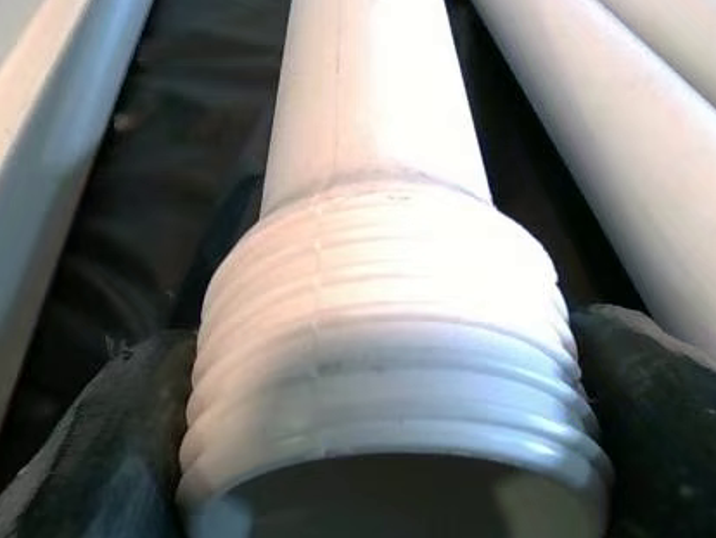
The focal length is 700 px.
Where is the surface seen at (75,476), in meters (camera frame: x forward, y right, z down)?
(0.062, -0.026, 0.019)

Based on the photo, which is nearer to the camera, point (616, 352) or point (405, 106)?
point (616, 352)

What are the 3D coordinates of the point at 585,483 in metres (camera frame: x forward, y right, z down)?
(0.065, 0.021, 0.020)

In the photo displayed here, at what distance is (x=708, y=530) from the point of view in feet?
0.197

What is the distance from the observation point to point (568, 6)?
184 mm

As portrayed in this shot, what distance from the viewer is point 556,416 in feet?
0.208

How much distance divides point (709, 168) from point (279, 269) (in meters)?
0.089

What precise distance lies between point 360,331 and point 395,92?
0.056 m

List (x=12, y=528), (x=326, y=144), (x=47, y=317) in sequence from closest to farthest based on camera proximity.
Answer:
(x=12, y=528) → (x=326, y=144) → (x=47, y=317)

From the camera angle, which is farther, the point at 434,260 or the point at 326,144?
the point at 326,144

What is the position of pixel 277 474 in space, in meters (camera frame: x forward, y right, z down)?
(0.074, -0.009, 0.022)

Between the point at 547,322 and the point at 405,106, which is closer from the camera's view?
the point at 547,322

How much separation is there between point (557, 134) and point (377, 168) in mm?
94

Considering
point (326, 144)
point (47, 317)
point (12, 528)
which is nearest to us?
point (12, 528)

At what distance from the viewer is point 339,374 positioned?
0.199ft

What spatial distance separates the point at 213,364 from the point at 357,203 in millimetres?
22

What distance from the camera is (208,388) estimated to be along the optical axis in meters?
0.070

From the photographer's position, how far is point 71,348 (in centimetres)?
12.9

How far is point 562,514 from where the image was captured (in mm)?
72

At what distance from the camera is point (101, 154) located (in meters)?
0.182

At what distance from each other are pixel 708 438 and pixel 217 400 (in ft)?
0.149

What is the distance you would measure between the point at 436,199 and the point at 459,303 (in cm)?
1.5

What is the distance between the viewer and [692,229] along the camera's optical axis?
0.120m
